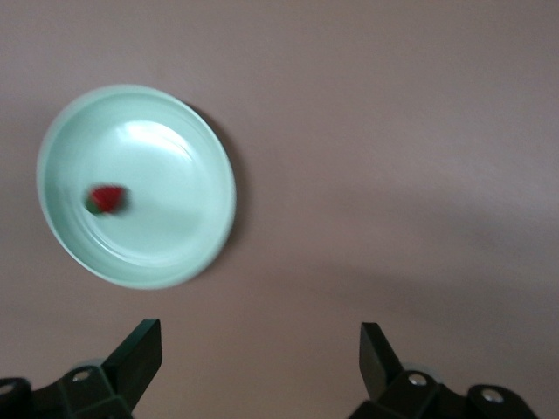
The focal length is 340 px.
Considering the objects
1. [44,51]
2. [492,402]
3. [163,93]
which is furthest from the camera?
[44,51]

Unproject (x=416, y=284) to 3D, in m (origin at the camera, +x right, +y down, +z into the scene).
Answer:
(0.143, 0.076, 0.359)

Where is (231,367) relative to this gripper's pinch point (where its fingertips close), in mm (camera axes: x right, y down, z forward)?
(-48, 116, 224)

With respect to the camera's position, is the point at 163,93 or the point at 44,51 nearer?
the point at 163,93

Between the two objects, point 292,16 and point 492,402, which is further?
point 292,16

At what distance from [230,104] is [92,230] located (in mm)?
199

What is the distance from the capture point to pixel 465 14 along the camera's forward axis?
1.021 ft

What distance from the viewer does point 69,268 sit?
0.380 metres

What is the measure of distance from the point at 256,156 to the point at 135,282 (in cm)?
18.2

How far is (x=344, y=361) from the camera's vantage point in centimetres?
37.9

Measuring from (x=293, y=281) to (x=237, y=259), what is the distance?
65 mm

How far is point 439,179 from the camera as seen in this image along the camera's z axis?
339mm

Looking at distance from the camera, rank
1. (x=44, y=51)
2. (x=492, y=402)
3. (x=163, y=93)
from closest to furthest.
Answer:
(x=492, y=402) → (x=163, y=93) → (x=44, y=51)

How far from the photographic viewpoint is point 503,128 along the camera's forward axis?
327 mm

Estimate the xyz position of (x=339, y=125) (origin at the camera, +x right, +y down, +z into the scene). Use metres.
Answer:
(0.056, -0.087, 0.335)

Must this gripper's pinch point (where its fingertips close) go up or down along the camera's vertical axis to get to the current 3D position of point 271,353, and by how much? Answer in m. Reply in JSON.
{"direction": "down", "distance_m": 0.096}

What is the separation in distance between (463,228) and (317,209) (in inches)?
5.95

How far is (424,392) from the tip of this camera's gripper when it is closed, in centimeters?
8.4

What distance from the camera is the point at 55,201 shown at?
13.65 inches

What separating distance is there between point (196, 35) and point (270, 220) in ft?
0.646

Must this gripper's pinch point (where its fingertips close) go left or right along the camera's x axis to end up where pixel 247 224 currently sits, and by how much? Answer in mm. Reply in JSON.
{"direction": "left", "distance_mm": 26}

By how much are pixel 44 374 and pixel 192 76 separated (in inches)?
15.42

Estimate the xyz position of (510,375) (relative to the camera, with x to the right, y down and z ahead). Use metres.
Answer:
(0.253, 0.180, 0.372)

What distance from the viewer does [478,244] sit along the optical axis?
0.348m

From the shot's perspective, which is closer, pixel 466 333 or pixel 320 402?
pixel 466 333

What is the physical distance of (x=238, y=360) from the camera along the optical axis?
38.6cm

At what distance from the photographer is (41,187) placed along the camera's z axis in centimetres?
33.8
